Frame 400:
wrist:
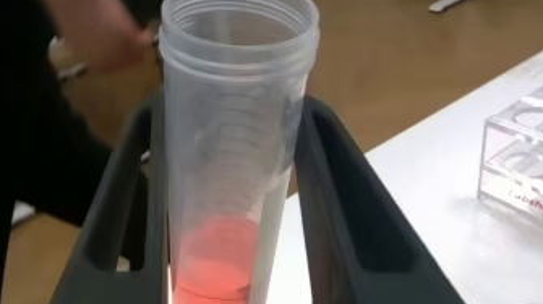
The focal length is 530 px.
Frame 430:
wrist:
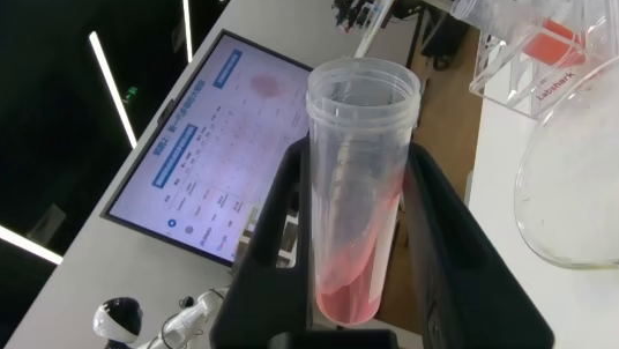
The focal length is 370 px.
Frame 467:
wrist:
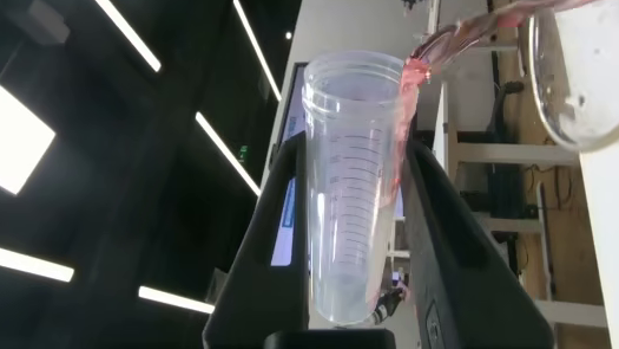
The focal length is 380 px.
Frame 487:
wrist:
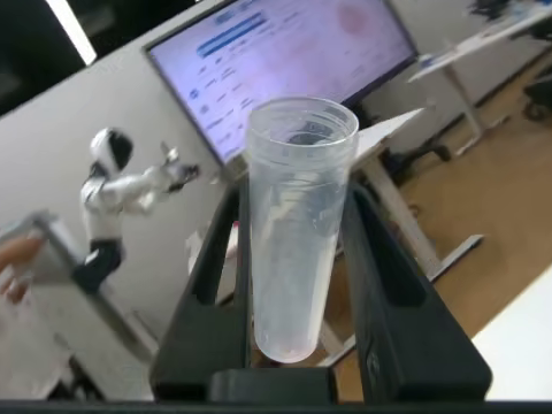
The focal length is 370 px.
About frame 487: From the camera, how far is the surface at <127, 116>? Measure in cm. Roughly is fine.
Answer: Depth: 287 cm.
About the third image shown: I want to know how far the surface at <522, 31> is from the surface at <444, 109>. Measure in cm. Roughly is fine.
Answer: Around 185 cm, point to point.
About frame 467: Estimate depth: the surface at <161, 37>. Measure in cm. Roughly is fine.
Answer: The camera is 513 cm from the surface at <161, 37>.
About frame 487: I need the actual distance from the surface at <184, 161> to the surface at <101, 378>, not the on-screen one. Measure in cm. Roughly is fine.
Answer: About 174 cm, straight-line.
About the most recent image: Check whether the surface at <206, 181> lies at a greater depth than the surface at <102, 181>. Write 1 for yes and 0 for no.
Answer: 1
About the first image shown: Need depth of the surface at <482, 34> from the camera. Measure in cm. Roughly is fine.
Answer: The depth is 227 cm.
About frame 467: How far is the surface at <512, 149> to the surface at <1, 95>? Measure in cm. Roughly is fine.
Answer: 455 cm or so.
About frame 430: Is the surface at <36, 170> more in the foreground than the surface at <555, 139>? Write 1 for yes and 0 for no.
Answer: 0
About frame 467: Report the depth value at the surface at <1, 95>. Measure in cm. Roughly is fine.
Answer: It's 381 cm away.
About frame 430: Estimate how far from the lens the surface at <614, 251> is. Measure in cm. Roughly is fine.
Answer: It's 21 cm away.
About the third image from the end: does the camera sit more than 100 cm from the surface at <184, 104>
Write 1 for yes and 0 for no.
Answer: 1
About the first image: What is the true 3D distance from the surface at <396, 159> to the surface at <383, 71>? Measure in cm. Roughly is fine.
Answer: 169 cm
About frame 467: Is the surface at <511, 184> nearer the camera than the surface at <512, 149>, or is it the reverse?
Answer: The surface at <512, 149> is nearer the lens.
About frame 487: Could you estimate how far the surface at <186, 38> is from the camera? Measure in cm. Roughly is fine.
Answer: Approximately 275 cm.
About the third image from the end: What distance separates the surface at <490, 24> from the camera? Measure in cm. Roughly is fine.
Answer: Maybe 28 cm.
